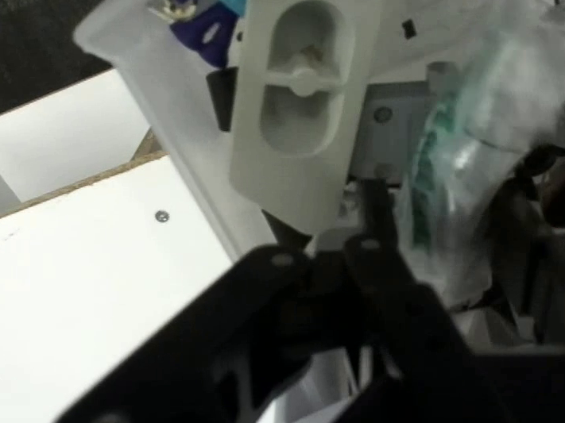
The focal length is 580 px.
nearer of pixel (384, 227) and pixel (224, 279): pixel (224, 279)
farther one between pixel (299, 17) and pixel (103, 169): pixel (103, 169)
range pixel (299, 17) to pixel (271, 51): 1.2 centimetres
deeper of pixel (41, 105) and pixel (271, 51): pixel (41, 105)
